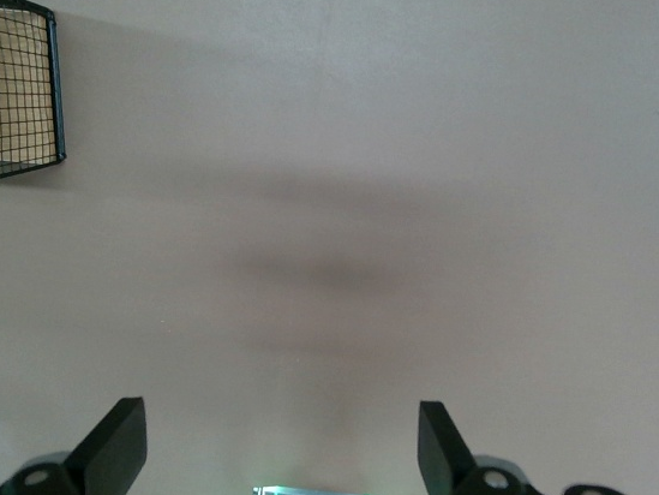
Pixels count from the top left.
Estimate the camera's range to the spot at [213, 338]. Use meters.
Roughly 0.588 m from the viewpoint.
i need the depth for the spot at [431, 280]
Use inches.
About 22.4 in.
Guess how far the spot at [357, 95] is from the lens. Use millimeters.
About 499 mm.
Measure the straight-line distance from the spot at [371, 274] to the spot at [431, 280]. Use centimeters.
Roughly 7.4 cm.
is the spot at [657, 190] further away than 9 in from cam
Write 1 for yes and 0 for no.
1
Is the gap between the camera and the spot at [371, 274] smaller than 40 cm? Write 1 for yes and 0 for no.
0
